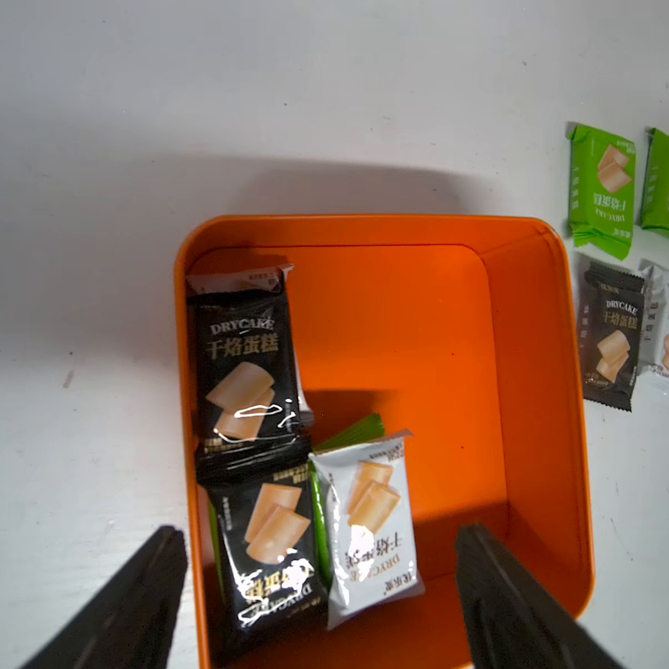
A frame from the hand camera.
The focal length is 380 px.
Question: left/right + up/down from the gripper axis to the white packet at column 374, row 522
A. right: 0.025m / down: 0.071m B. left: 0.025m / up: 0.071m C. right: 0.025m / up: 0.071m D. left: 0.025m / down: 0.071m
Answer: A

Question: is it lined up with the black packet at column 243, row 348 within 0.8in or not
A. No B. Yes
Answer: A

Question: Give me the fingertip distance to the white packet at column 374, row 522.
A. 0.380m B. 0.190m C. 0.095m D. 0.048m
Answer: C

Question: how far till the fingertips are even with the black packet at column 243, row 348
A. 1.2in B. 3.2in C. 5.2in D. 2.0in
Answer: B

